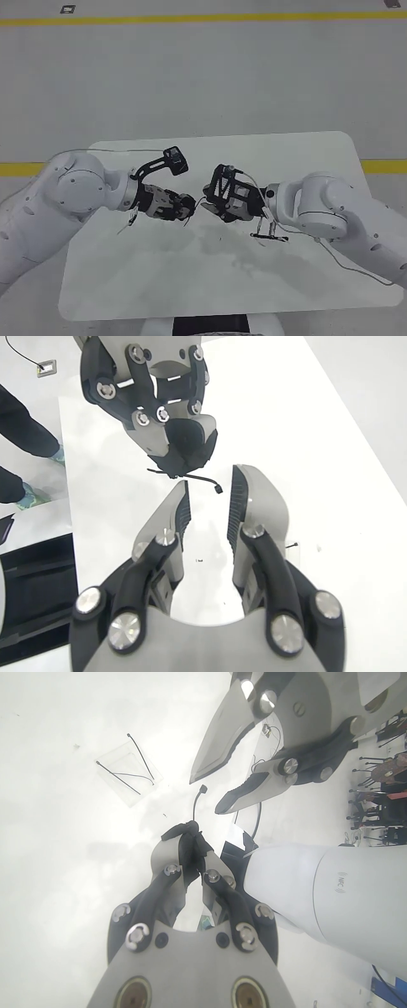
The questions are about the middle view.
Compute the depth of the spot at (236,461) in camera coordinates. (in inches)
16.5 in
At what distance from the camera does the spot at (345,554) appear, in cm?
38.0 cm
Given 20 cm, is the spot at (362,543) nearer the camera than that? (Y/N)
N
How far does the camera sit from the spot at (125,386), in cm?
11.9 cm
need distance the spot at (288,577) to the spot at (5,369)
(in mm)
2088 mm
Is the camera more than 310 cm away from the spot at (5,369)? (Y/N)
N
